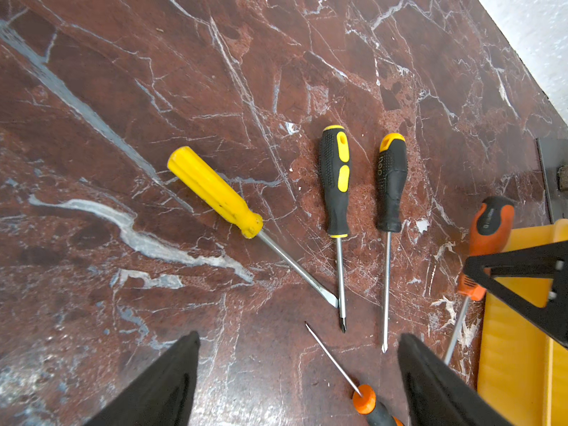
I'd like the distance from the camera to the point at (82, 147).
[A] 13.9 centimeters
[B] 9.1 centimeters
[C] 21.3 centimeters
[D] 6.0 centimeters
A
Which one is farther, camera-wise: the point at (406, 345) or the point at (408, 72)?
[A] the point at (408, 72)
[B] the point at (406, 345)
A
What's the camera depth reading for the point at (432, 250)?
[A] 25.5 centimeters
[B] 17.1 centimeters
A
